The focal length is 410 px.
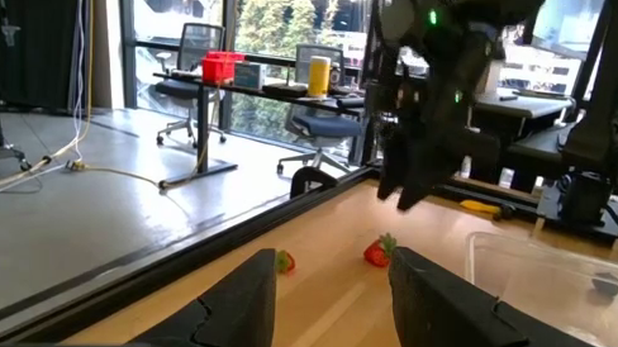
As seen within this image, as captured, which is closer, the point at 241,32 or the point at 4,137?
the point at 4,137

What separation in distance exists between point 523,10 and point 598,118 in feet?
0.84

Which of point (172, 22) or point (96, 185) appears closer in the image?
point (96, 185)

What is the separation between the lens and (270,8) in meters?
3.60

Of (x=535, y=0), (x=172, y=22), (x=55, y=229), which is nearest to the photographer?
(x=535, y=0)

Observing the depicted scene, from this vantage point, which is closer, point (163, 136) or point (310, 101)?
point (310, 101)

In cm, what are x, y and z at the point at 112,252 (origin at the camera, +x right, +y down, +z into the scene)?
(-93.1, 37.4, 188.0)

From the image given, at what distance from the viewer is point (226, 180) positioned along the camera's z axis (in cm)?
297.1

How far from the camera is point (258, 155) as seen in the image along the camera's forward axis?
3.56m

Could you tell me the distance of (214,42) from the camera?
355.5cm

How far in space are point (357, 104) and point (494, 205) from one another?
4.492 feet

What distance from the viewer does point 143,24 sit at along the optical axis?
427.3 centimetres

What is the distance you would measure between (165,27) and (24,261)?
3.08 metres

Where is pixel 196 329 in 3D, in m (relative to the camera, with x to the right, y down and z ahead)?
(-0.018, 0.024, 0.062)

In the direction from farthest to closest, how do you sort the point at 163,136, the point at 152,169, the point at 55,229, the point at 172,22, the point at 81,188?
the point at 172,22 > the point at 163,136 > the point at 152,169 > the point at 81,188 > the point at 55,229

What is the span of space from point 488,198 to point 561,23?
446mm

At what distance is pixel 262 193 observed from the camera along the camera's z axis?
281.1 centimetres

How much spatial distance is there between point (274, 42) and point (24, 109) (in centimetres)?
253.2

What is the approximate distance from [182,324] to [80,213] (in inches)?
98.41

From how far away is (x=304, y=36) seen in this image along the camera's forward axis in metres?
3.51

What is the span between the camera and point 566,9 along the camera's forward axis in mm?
875

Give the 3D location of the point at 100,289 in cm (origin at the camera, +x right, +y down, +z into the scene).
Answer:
(-18.1, 10.1, 34.3)

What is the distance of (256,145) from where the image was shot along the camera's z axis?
3650 mm
